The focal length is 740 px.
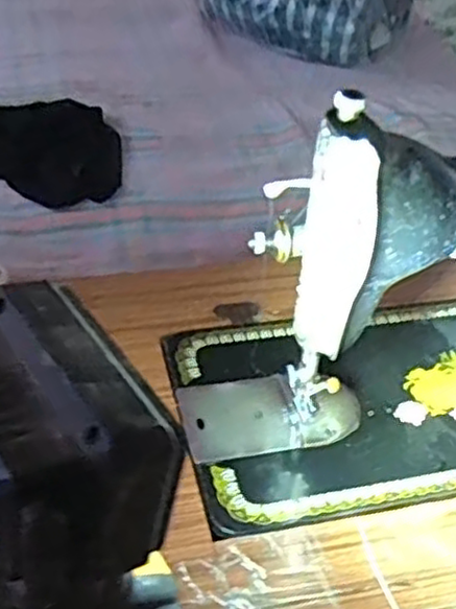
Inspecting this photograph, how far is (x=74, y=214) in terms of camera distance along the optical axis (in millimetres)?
851

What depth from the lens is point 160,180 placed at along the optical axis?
0.92 m

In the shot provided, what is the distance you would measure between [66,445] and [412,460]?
299 millimetres

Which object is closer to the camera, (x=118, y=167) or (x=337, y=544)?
(x=337, y=544)

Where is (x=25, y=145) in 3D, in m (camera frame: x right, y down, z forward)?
(-0.241, -0.182, 0.947)

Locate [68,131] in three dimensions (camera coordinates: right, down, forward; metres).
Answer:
(-0.193, -0.203, 0.965)

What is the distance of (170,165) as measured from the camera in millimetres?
948

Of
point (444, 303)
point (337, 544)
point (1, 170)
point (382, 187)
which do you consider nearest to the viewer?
point (382, 187)

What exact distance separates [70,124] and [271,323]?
0.54 m

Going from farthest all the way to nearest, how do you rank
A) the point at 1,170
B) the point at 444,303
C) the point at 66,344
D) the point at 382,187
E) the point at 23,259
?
the point at 1,170 → the point at 23,259 → the point at 444,303 → the point at 382,187 → the point at 66,344

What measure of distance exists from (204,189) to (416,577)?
24.20 inches

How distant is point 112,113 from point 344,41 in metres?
0.38

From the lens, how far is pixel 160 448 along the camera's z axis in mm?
216

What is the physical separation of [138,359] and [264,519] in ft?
0.51

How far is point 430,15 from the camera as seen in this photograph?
54.72 inches

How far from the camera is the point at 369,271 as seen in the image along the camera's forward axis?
0.38 metres

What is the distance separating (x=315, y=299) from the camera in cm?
42.6

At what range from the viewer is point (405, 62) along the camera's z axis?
1252mm

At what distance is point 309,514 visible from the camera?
41.9 cm

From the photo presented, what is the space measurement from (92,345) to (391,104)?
96.0 cm

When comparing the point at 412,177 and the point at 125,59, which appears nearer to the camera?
the point at 412,177

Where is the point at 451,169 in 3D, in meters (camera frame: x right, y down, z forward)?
(0.113, -0.065, 0.384)
